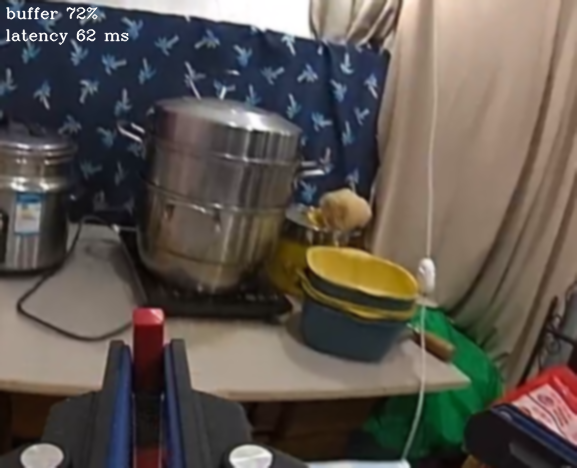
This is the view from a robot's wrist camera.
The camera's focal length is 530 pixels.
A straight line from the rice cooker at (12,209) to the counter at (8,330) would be 0.226 m long.
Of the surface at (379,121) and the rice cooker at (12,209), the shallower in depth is the rice cooker at (12,209).
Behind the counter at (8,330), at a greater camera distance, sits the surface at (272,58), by 0.489 m.
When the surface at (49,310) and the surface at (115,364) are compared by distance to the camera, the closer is the surface at (115,364).
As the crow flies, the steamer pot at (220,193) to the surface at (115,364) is 0.773 m.
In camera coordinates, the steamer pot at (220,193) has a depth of 0.869 m.
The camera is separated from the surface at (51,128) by 1.070 m.
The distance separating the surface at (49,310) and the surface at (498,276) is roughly 1.162 m.
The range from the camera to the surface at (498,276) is 1.418 m.
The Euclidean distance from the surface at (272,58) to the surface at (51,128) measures 0.535 m.
